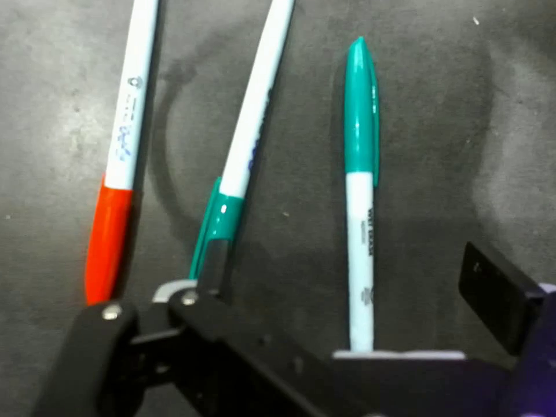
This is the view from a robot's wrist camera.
measured depth of the spot at pixel (191, 270) = 17.3 cm
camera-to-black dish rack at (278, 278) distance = not found
table position in the image = (430, 116)
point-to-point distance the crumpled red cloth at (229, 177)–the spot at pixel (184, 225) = crumpled red cloth not visible
